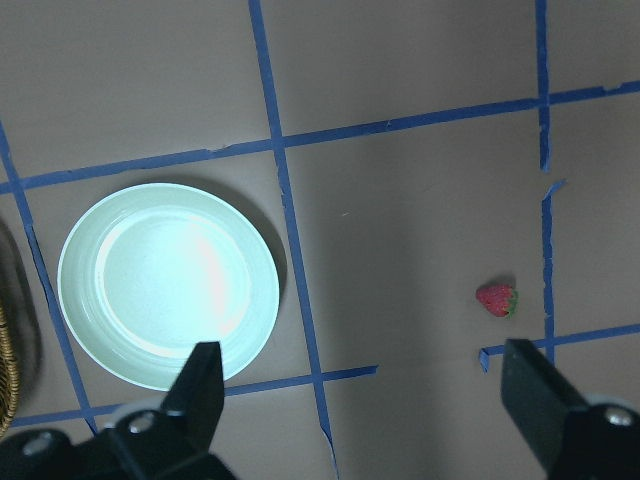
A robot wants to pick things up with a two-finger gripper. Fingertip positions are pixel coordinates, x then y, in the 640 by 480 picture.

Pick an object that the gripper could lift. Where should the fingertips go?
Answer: [[478, 322], [513, 267]]

